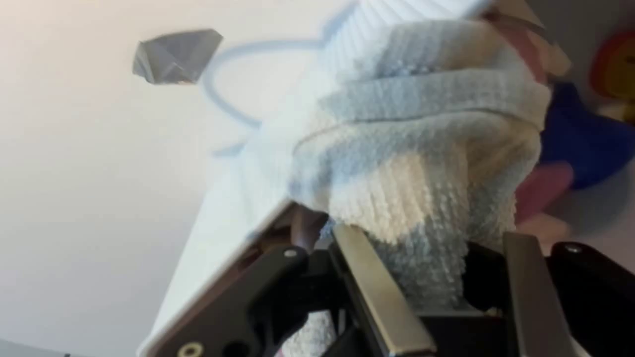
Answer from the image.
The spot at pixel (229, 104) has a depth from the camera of 31.0 cm.
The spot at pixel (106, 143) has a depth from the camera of 33.0 cm.
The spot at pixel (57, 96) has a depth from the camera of 30.3 cm.
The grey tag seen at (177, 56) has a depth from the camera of 28.6 cm.
